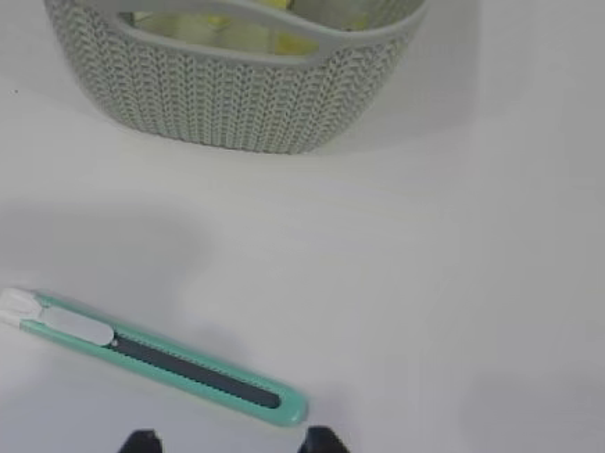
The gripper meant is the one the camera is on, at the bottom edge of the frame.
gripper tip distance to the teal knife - 0.151 meters
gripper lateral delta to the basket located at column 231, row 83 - 0.005 meters right
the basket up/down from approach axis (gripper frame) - 0.043 meters up
